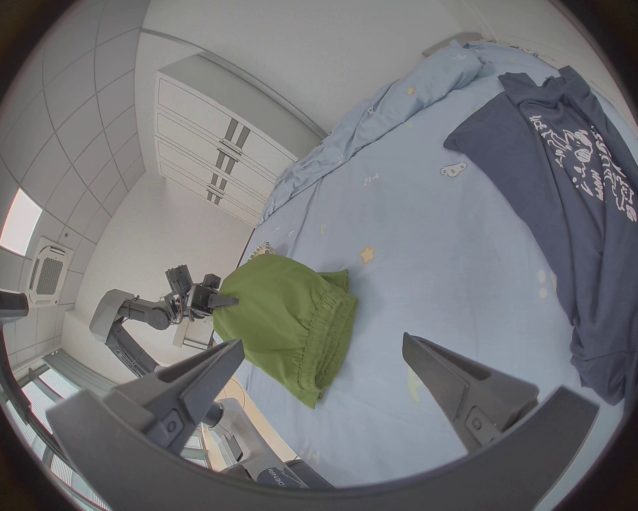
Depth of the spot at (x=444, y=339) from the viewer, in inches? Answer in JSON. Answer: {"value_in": 6.7}
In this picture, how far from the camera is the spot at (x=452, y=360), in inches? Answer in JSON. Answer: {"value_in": 2.1}
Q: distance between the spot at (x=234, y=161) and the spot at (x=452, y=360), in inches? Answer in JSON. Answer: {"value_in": 75.3}
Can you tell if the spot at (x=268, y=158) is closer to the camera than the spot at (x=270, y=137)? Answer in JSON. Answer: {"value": false}
